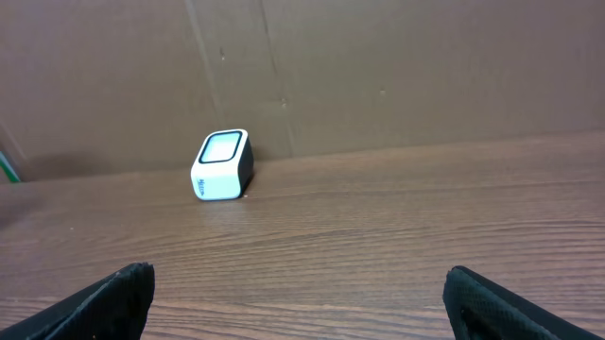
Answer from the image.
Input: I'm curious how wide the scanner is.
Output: 110mm
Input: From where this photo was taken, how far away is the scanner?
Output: 523mm
